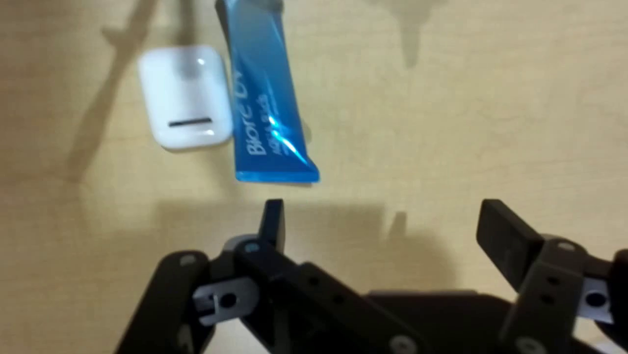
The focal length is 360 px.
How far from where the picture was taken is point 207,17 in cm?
19.3

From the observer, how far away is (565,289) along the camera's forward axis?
0.089m

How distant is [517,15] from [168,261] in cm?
24.8

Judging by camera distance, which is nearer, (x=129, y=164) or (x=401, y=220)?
(x=129, y=164)

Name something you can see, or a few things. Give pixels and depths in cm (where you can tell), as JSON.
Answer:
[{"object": "white case", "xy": [184, 99], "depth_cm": 18.9}, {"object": "blue tube", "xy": [267, 99]}]

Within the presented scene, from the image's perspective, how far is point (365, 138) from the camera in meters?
0.237

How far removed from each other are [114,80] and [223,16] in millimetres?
68

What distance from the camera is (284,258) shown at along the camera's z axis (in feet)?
0.361

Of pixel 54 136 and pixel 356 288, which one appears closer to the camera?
pixel 54 136

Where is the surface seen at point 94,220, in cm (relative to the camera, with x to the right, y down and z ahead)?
(-13.3, 2.5, 21.8)

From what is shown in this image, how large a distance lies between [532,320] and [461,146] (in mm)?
192

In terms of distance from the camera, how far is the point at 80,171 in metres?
0.205

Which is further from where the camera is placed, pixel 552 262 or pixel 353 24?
pixel 353 24

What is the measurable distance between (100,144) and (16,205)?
60 mm

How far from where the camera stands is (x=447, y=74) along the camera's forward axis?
0.233m

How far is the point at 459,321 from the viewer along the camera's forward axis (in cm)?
8.7

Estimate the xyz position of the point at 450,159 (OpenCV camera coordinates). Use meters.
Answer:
(0.096, -0.014, 0.254)

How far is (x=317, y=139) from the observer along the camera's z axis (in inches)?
9.07
